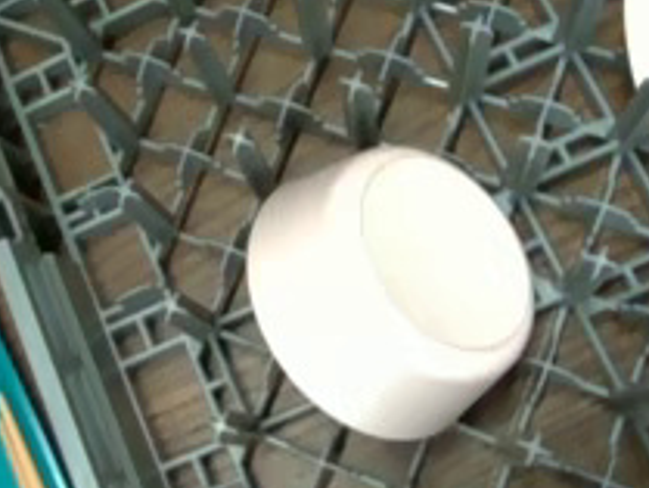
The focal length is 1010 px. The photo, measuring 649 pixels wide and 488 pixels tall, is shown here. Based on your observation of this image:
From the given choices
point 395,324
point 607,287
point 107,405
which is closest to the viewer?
point 395,324

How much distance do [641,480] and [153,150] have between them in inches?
10.61

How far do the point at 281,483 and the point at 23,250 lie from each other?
0.162 metres

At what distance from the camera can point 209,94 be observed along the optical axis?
507 millimetres

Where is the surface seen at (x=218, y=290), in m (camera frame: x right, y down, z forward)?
(-0.052, 0.023, 0.489)

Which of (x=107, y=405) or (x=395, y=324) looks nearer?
(x=395, y=324)

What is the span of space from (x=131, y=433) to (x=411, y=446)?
128mm

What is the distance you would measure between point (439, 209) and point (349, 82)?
99mm

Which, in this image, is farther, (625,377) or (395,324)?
(625,377)

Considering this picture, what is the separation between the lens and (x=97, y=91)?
0.467 metres

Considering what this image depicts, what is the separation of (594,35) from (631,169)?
2.64 inches

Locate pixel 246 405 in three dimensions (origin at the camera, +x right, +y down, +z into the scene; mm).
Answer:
(-38, 77, 479)

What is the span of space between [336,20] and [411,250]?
17.2 centimetres

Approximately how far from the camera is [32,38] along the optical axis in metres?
0.520

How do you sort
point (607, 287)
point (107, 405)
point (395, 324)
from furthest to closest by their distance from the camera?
point (607, 287)
point (107, 405)
point (395, 324)

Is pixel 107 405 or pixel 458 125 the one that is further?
pixel 458 125

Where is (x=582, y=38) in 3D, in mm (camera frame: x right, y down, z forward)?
(117, -95, 486)

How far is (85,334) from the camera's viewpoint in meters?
0.456

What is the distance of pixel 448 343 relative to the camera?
376mm

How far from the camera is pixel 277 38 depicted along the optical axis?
0.510 m

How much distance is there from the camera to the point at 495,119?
0.495m

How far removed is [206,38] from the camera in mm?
516

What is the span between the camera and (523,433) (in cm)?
46.5
